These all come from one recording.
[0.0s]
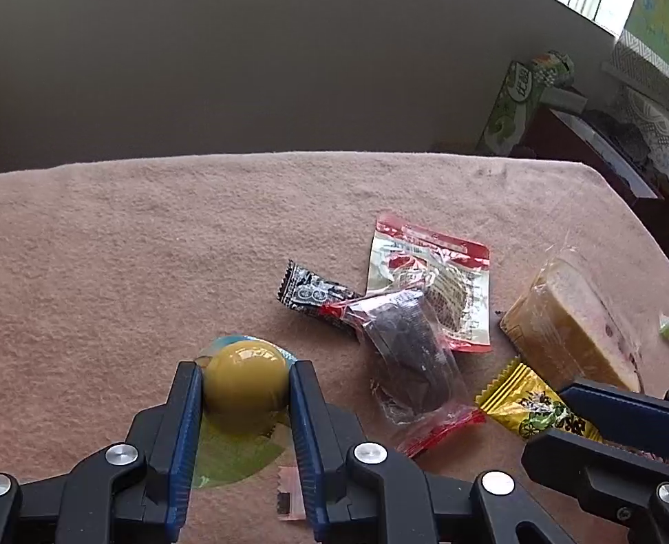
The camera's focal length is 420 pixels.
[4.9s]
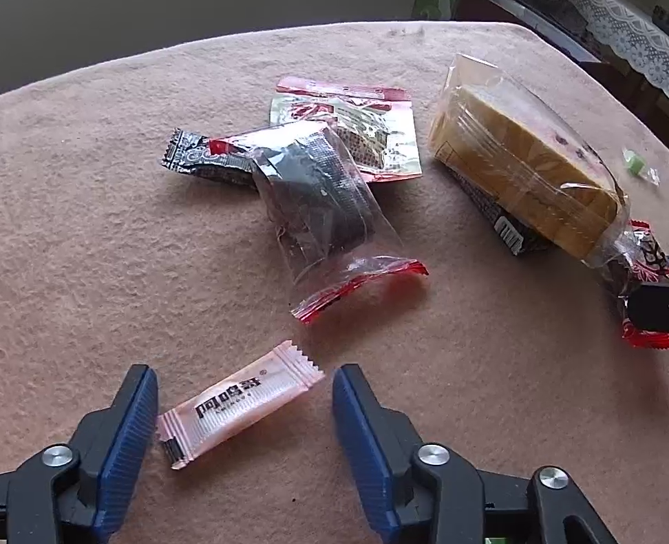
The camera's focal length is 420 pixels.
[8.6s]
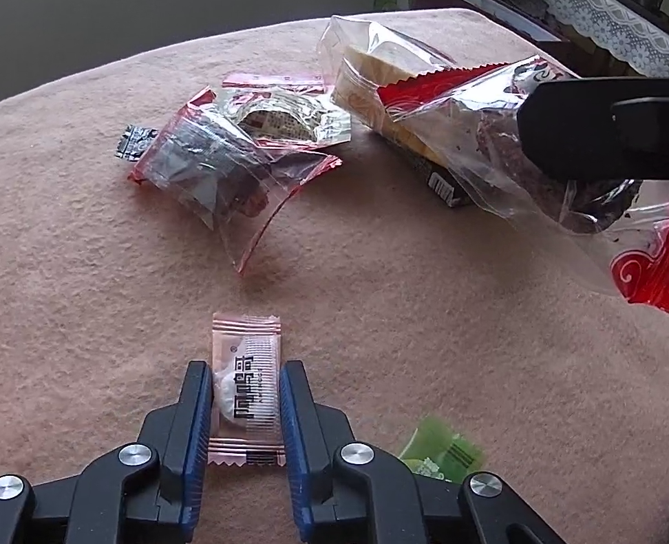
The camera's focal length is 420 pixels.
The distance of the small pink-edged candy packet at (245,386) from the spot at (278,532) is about 43 millimeters.
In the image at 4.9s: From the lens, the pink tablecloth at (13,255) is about 130 millimeters away.
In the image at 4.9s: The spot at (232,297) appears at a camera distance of 142 millimeters.
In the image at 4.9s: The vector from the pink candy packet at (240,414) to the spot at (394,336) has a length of 60 millimeters.
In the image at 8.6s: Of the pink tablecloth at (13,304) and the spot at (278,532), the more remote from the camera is the pink tablecloth at (13,304).
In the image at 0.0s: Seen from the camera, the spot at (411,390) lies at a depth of 164 millimeters.
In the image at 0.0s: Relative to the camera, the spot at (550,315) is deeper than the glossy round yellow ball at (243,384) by 65 millimeters.
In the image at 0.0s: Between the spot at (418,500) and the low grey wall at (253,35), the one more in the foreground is the spot at (418,500).
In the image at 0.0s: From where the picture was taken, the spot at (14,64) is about 470 millimeters away.
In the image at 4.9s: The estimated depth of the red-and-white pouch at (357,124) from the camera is 197 millimeters.
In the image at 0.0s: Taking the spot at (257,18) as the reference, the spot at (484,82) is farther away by 266 millimeters.
